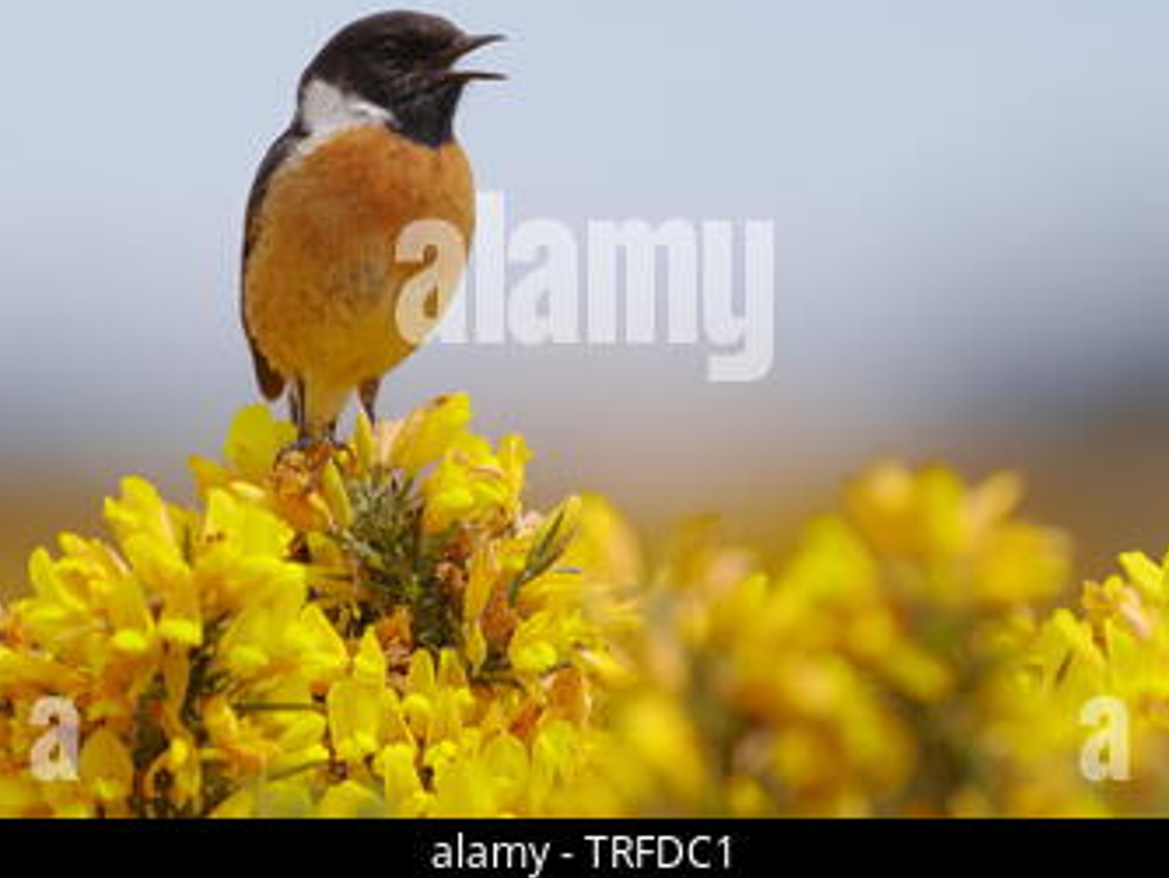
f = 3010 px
Input: Report the depth value at point (386, 243). I need it in cm. Round it. Just the number.
Output: 68
Input: Report the depth value at the bird. I need it in cm. Round it. Just the number.
Output: 68
Input: Report the depth value at point (722, 582). I need it in cm. Round it. Just the number.
Output: 35
Input: Report the depth value at point (201, 725). I need it in cm. Round it. Just the number.
Output: 41
